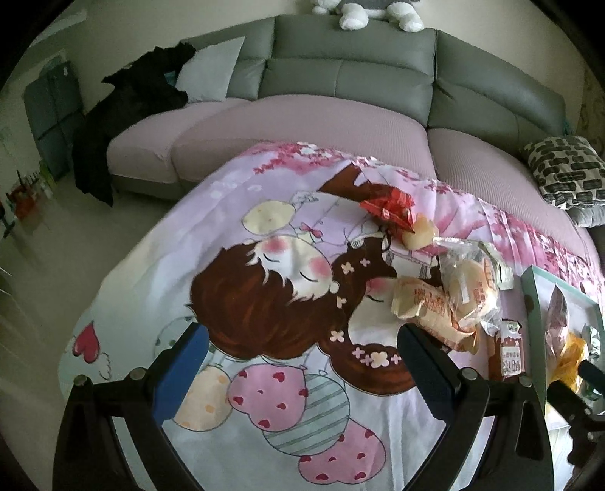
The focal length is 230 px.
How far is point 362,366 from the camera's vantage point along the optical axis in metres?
0.182

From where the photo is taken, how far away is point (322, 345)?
0.639 feet

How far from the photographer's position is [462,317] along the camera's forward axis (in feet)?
0.529

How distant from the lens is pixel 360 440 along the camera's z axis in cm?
14.0

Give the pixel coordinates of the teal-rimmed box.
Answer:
(529, 302)

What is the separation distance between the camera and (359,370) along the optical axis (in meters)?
0.180

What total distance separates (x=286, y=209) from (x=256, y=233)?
5.3 centimetres

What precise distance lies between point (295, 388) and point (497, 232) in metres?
0.388

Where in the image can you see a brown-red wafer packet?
[511, 351]

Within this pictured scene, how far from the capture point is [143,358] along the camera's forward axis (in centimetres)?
16.7

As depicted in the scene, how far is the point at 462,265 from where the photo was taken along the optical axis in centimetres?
17.8

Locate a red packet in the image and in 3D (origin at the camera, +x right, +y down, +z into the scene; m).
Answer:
[388, 210], at (0.100, -0.058, 0.251)

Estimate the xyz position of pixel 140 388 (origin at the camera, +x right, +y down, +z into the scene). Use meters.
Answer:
(-0.056, 0.044, 0.057)

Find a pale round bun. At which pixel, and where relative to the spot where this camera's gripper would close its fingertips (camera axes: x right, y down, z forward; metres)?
(420, 234), offset (0.142, -0.065, 0.121)

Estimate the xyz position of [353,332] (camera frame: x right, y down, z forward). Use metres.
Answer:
(0.048, 0.067, 0.203)

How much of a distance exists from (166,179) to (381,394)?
0.874 metres

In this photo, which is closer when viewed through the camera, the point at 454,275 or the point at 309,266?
the point at 454,275

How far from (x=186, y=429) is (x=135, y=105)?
4.341 feet

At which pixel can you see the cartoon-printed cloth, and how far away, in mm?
(265, 264), 242 mm

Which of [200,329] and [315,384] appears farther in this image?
[315,384]

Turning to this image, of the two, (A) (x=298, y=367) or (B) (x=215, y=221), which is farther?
(B) (x=215, y=221)

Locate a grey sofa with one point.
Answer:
(352, 72)

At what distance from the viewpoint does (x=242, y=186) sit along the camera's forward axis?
331mm
